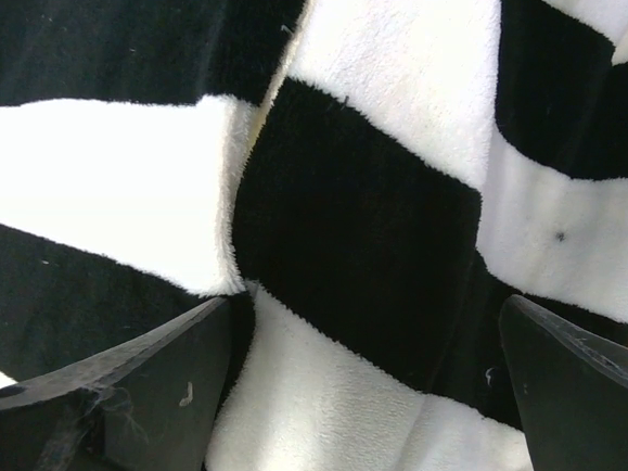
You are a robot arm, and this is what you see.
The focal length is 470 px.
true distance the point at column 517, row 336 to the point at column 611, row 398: 5 cm
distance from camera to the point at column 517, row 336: 13 cm
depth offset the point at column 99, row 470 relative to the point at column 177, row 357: -3 cm
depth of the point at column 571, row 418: 9 cm
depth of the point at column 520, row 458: 16 cm
